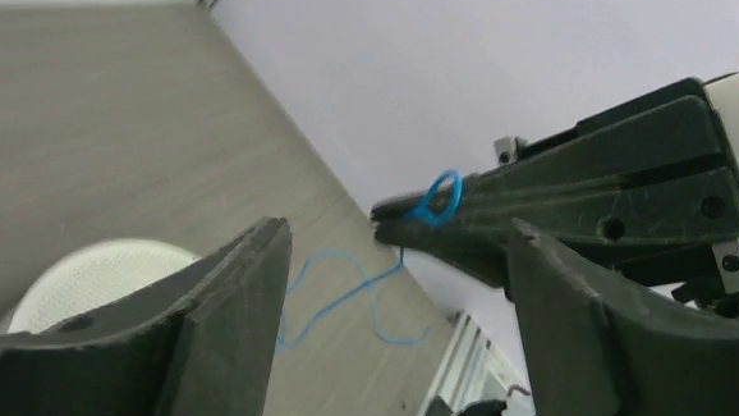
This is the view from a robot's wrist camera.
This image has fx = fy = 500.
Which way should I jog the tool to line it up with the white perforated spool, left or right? Relative to the end effector, the white perforated spool falls on the left.
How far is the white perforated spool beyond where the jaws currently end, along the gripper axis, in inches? The axial distance from the jaws to the white perforated spool is 4.5in.
